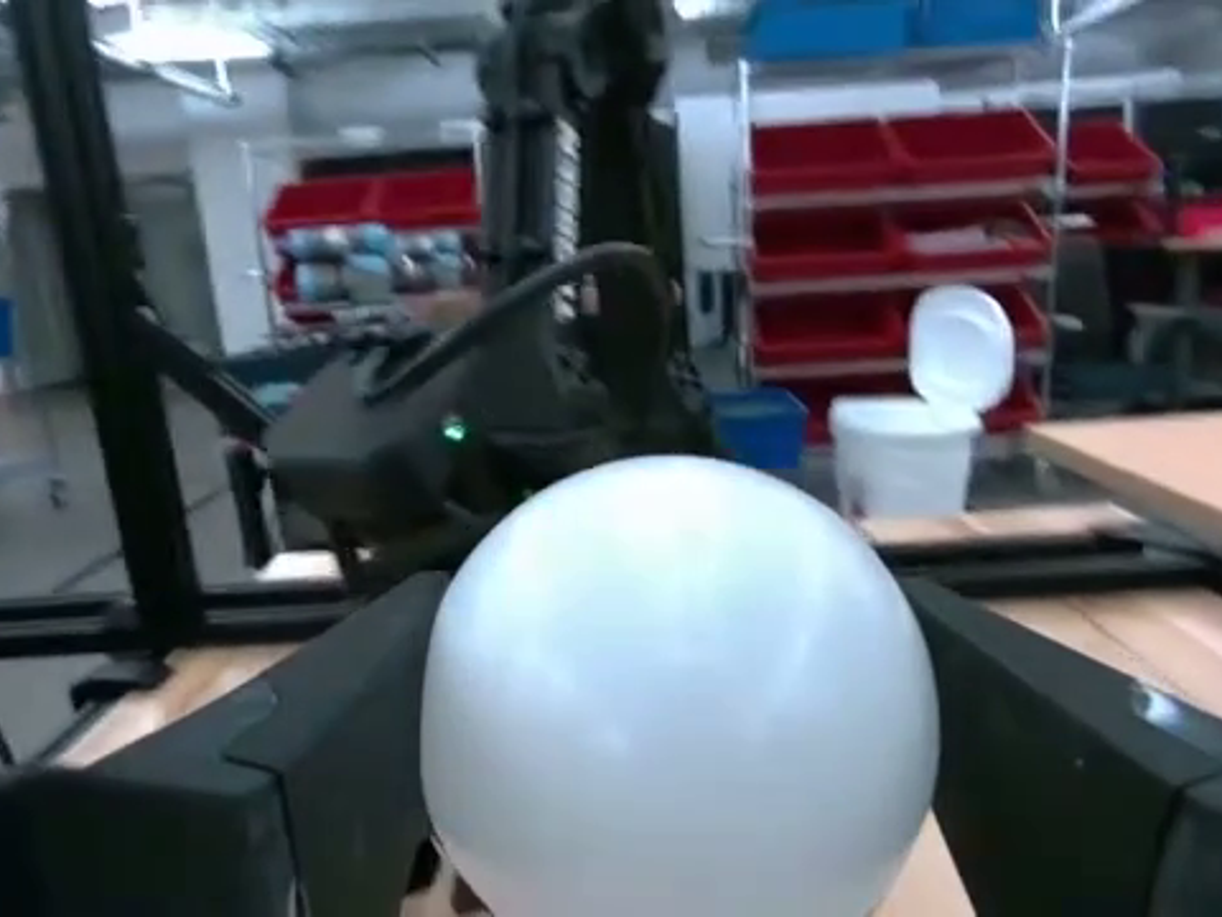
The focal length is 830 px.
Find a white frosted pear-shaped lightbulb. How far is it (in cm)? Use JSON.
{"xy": [681, 704], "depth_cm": 8.0}
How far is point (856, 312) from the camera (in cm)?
299.4
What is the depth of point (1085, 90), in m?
3.701
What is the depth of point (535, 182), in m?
0.408
